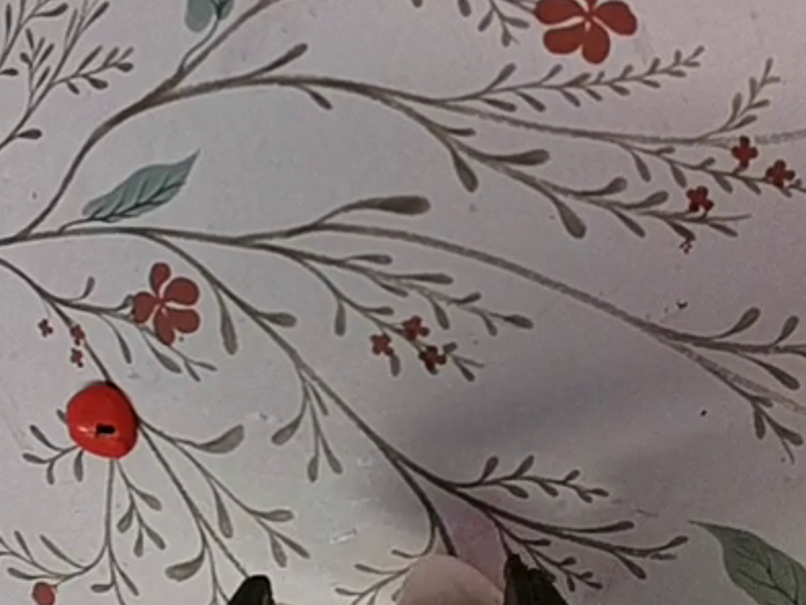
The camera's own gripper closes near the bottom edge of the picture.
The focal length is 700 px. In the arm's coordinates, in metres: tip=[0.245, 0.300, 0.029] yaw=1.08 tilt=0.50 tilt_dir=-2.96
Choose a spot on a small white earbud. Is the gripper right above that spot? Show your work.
Small white earbud: pixel (444, 597)
Where the gripper would land: (429, 542)
Offset right in the picture ≈ 0.005 m
Offset up in the picture ≈ -0.009 m
Picture right, in the arm's axes = (cos(yaw), sin(yaw)) = (cos(1.08), sin(1.08)) = (0.471, 0.882)
Picture up, in the arm's axes = (-sin(yaw), cos(yaw)) = (-0.882, 0.471)
Move = offset right × picture right + offset up × picture up = 0.005 × (0.471, 0.882) + (-0.009) × (-0.882, 0.471) = (0.010, 0.000) m
Goal = tip + move = (0.245, 0.300) + (0.010, 0.000) = (0.255, 0.300) m
Distance to move = √(0.010² + 0.000²) = 0.010 m
Lined up (within 0.02 m)? 0.010 < 0.02, so yes
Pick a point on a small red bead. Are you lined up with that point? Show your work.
Small red bead: pixel (103, 420)
Where the gripper would land: (429, 542)
Offset right in the picture ≈ -0.064 m
Offset up in the picture ≈ 0.017 m
Picture right, in the arm's axes = (cos(yaw), sin(yaw)) = (cos(1.08), sin(1.08)) = (0.471, 0.882)
Picture up, in the arm's axes = (-sin(yaw), cos(yaw)) = (-0.882, 0.471)
Move = offset right × picture right + offset up × picture up = -0.064 × (0.471, 0.882) + 0.017 × (-0.882, 0.471) = (-0.045, -0.048) m
Goal = tip + move = (0.245, 0.300) + (-0.045, -0.048) = (0.200, 0.252) m
Distance to move = √((-0.045)² + (-0.048)²) = 0.066 m
Lined up (within 0.02 m)? 0.066 ≥ 0.02, so no
